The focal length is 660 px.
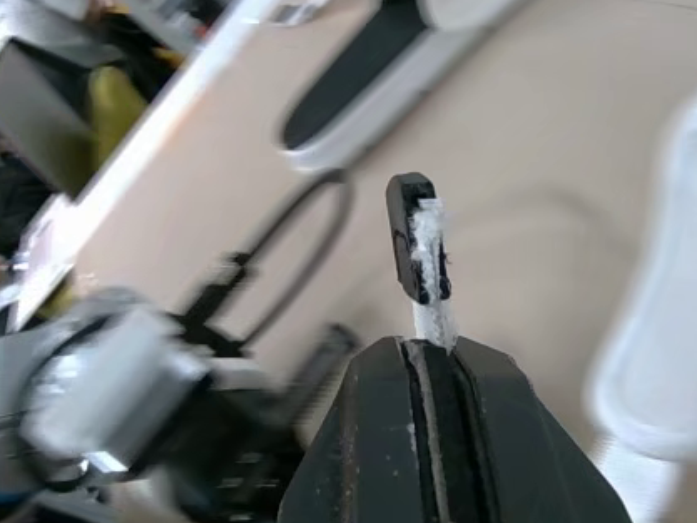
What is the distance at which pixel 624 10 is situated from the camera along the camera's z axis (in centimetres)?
31.6

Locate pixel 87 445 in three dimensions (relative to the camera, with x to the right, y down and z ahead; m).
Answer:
(-0.074, 0.053, 0.186)

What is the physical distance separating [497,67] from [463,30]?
3.3 centimetres

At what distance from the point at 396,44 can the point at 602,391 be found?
28.7 centimetres

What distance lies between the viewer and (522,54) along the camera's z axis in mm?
353

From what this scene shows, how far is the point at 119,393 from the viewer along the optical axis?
190mm

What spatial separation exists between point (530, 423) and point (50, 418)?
17.0cm

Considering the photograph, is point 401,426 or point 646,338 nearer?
point 401,426

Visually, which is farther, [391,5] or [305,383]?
[391,5]

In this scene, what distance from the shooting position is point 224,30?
0.807 meters

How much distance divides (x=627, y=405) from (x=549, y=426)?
9.8cm

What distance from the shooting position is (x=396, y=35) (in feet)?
1.320

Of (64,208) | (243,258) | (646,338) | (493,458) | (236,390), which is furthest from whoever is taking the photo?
(64,208)

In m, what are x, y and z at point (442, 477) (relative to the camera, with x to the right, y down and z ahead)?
(0.009, 0.021, 0.063)

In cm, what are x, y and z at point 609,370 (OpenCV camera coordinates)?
(6.6, 2.8, 16.3)

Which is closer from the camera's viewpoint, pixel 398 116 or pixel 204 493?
pixel 204 493

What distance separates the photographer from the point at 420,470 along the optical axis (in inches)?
2.47

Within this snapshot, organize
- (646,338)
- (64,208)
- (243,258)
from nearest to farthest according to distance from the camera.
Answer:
(646,338)
(243,258)
(64,208)

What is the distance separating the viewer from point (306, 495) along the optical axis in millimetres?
65

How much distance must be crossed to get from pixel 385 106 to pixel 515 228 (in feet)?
0.460

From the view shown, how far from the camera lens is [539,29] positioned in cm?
35.5

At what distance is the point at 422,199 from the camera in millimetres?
96
